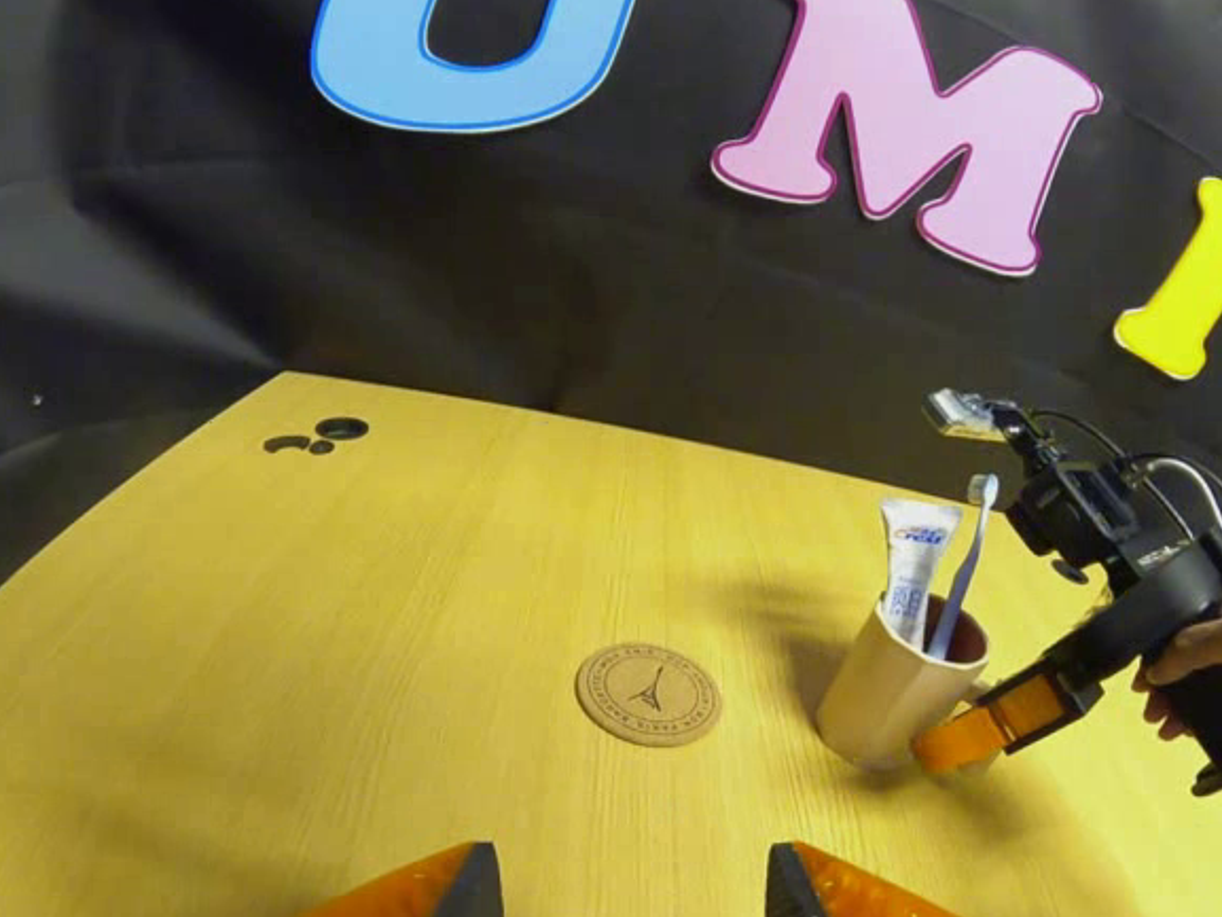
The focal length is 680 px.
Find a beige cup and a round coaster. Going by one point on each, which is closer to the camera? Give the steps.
Beige cup: pixel (890, 695), depth ≈ 36.9 cm
Round coaster: pixel (644, 691), depth ≈ 40.7 cm
Compare the depths: 36.9 < 40.7
Closer: beige cup
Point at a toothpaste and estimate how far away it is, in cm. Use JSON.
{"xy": [918, 522], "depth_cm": 38.3}
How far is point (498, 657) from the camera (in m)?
0.406
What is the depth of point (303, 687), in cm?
34.3
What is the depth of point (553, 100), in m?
0.477
